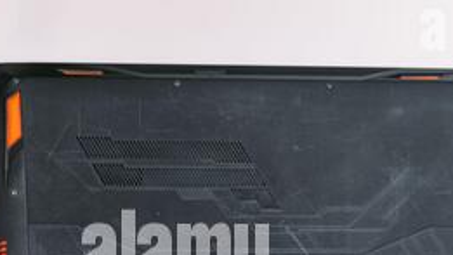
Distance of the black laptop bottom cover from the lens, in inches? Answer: 37.7 inches.
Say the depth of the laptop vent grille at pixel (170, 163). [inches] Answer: 37.7 inches.
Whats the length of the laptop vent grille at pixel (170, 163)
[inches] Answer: 5.2 inches.
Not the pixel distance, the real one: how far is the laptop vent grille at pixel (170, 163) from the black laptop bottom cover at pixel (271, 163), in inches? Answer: 2.9 inches.
